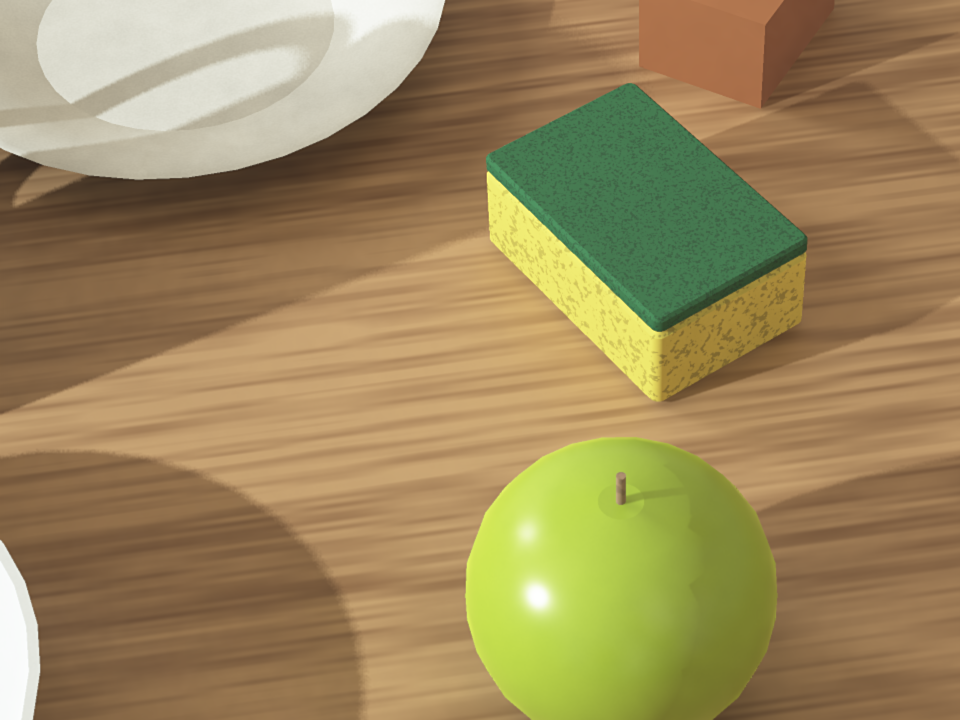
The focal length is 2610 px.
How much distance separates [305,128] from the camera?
0.845 meters

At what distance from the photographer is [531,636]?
657 millimetres

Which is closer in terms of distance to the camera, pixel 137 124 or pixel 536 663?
pixel 536 663

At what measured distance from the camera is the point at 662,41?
86.9cm

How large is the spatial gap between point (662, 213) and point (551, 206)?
33 millimetres

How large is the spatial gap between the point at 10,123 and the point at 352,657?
0.237 m

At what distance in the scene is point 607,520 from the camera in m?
0.657

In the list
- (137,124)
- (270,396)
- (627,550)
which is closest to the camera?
(627,550)

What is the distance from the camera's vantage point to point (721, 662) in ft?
2.162

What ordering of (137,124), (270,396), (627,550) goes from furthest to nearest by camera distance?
(137,124), (270,396), (627,550)

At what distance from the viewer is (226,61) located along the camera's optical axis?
0.887 m

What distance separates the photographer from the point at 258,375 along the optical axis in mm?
796

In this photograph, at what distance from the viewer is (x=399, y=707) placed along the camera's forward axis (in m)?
0.712

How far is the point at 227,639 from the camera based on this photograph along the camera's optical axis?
28.73 inches

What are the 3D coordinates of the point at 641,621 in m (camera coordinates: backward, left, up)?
(-0.648, -0.040, -0.065)

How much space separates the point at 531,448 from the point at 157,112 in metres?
0.192

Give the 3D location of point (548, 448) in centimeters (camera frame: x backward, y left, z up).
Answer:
(-77.2, -2.0, -2.6)

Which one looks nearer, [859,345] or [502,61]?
[859,345]

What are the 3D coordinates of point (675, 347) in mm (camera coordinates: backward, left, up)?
(-766, -57, 4)

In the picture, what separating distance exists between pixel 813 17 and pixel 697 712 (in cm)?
30.3

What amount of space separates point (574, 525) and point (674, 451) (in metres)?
0.040

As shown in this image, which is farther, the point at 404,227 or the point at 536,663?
the point at 404,227

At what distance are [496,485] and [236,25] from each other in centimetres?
22.3
